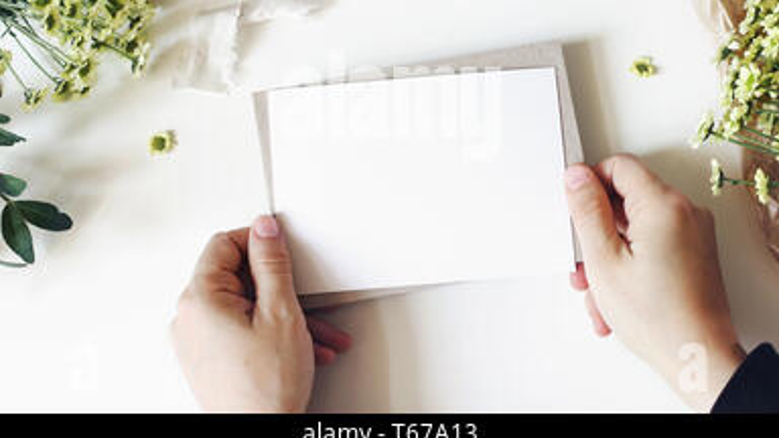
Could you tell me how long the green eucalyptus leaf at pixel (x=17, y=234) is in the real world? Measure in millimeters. 35
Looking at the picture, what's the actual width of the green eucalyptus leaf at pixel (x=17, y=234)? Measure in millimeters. 15
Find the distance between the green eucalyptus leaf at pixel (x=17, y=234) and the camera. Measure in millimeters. 618
